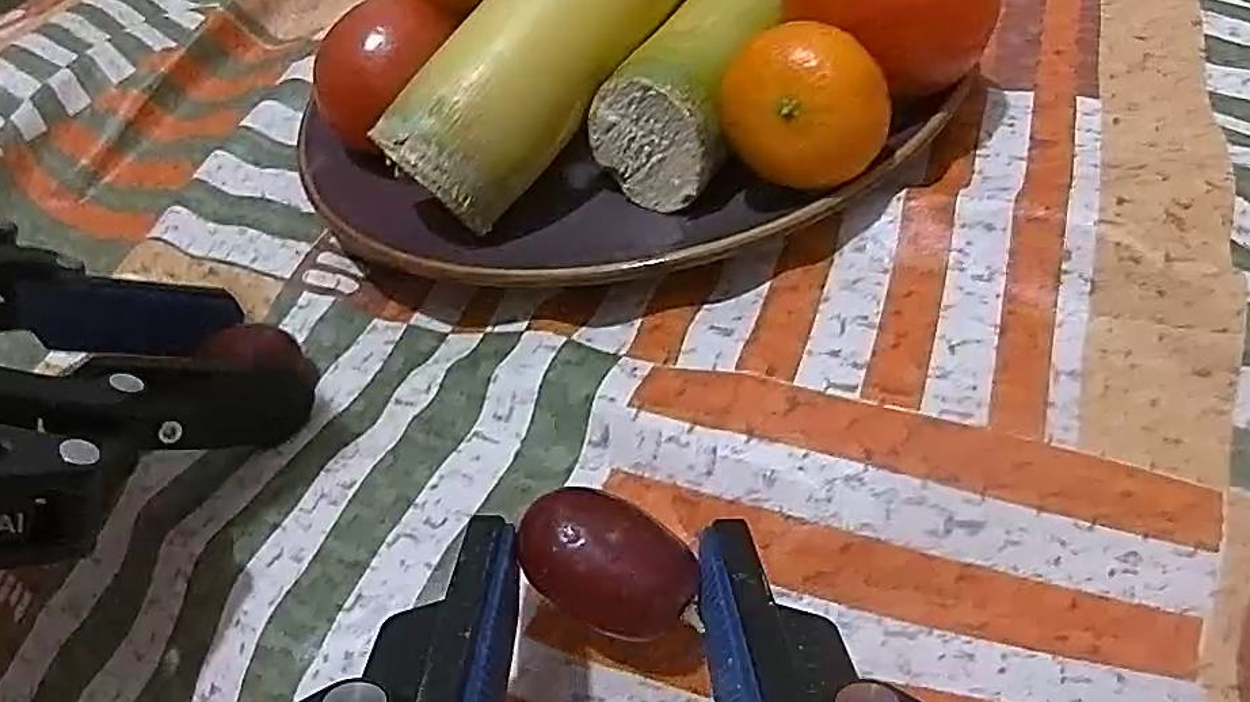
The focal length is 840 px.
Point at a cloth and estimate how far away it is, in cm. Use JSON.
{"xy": [1154, 415], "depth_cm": 13.3}
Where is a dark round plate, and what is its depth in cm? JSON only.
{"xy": [574, 232], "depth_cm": 19.1}
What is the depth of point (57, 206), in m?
0.278
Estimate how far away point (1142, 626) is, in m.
0.117
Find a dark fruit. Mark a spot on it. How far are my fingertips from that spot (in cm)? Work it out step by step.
Where the fingertips would meet: pixel (606, 577), depth: about 12.9 cm
Dark fruit: pixel (597, 556), depth: about 11.5 cm
Ahead = object depth - fingertip depth = 11.5 - 12.9 = -1.4 cm
Right of the fingertips: about -0.1 cm
Down from the fingertips: about -0.7 cm
Straight-line distance = sqrt(ahead^2 + right^2 + down^2) = sqrt((-1.4)^2 + (-0.1)^2 + (-0.7)^2) = 1.6 cm
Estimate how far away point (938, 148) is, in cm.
18.3
